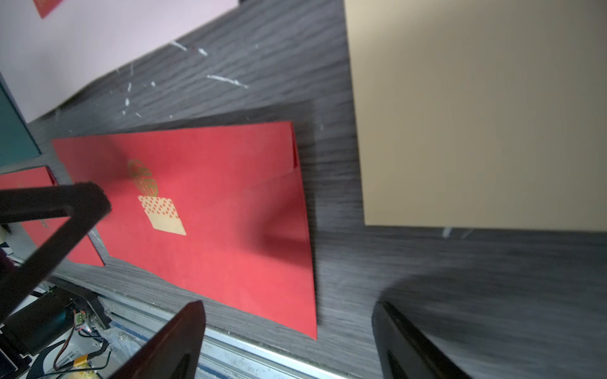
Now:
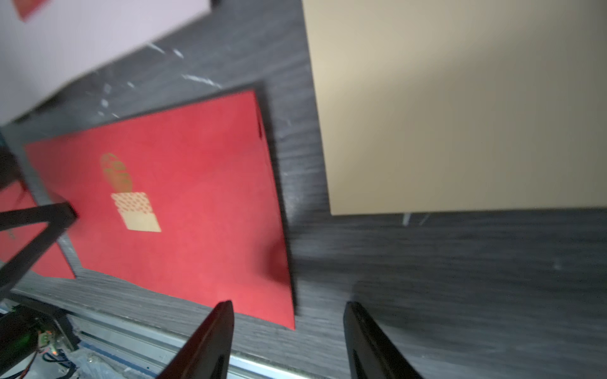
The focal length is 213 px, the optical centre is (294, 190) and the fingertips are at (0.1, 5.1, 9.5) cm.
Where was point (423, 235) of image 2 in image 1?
[465, 248]
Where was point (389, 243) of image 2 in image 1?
[425, 253]
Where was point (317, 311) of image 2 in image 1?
[343, 313]
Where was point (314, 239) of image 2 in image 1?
[343, 245]
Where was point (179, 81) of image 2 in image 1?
[203, 81]
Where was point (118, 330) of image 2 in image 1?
[145, 314]
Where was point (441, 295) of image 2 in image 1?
[479, 308]
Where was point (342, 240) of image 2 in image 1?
[374, 248]
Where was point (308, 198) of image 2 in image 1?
[338, 205]
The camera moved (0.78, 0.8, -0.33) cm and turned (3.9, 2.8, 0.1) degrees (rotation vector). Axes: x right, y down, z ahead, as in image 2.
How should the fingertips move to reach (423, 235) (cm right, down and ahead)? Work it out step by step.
In image 1: (465, 248)
Lens distortion: small
Corrected for the turn = (465, 248) rotated by (-3.9, -2.8, -0.1) degrees = (452, 261)
Shift in x = 452 - 423 = 29 px
Pixels from centre = 452 - 294 = 158 px
Depth = (focal length · move right - pixels from centre · move ahead) / shift = (213 · 0.78 - 158 · (-0.33)) / 29 = (166.14 - (-52.14)) / 29 = 218.28 / 29 = 7.5 cm
Right of the camera = (x - centre x) · depth / focal length = (423 - 294) · 7.5 / 213 = 4.5 cm
Down from the camera = (y - centre y) · depth / focal length = (235 - 190) · 7.5 / 213 = 1.6 cm
Offset = (right, down, depth) - fingertips = (4.5, 1.6, 7.5) - (0.1, 5.1, 9.5) = (4.4, -3.5, -2.0) cm
If I closed now, would that point be between the fingertips? no
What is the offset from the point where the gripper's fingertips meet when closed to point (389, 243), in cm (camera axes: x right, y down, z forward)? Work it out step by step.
In image 1: (425, 253)
Lens distortion: small
Corrected for the turn = (425, 253) rotated by (-3.9, -2.8, -0.1) degrees = (414, 267)
Shift in x = 414 - 389 = 25 px
Pixels from centre = 414 - 294 = 120 px
Depth = (focal length · move right - pixels from centre · move ahead) / shift = (213 · 0.78 - 120 · (-0.33)) / 25 = (166.14 - (-39.6)) / 25 = 205.74 / 25 = 8.2 cm
Right of the camera ≈ 3.7 cm
Down from the camera ≈ 1.9 cm
Offset = (right, down, depth) - fingertips = (3.7, 1.9, 8.2) - (0.1, 5.1, 9.5) = (3.6, -3.2, -1.3) cm
If I closed now, would that point be between the fingertips? no
